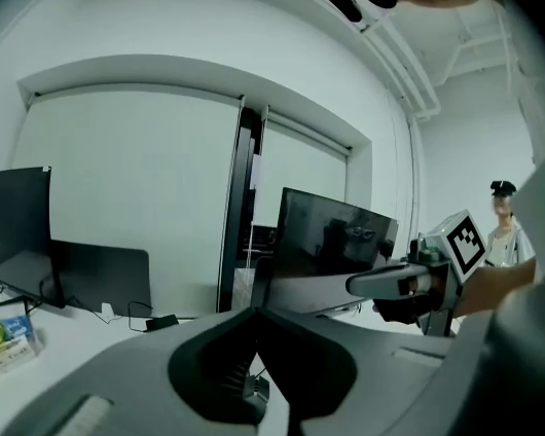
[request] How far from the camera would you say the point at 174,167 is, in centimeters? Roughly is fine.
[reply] 57 centimeters.
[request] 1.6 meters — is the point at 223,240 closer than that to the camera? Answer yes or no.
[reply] Yes.
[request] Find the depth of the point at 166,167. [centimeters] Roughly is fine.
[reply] The point at 166,167 sits about 55 centimeters away.
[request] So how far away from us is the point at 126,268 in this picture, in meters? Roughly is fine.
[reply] Around 0.33 meters.
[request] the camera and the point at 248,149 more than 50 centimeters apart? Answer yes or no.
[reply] Yes.
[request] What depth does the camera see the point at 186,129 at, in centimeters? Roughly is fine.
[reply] About 59 centimeters from the camera.
